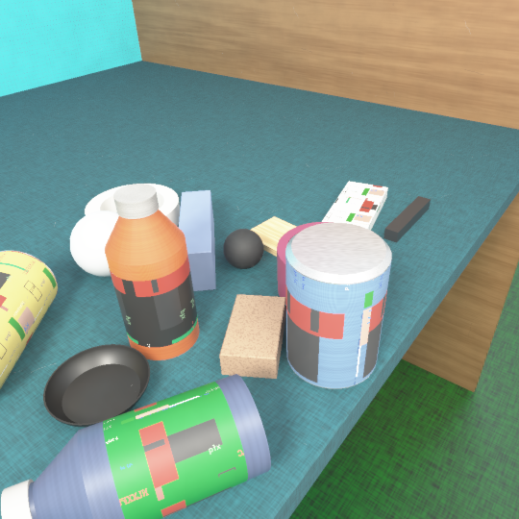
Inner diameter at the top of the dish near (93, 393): 8 cm
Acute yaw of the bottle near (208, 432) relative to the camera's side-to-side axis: 23 degrees
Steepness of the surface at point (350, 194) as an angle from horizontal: 0 degrees
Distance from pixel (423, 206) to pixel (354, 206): 8 cm
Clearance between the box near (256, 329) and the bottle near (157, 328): 3 cm
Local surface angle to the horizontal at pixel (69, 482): 40 degrees
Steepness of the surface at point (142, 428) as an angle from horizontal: 1 degree
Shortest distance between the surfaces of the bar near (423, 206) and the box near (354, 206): 2 cm
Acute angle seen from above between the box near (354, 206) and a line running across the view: 65 degrees
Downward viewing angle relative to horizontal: 35 degrees
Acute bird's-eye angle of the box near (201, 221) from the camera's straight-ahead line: 4 degrees
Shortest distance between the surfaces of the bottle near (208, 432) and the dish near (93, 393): 3 cm
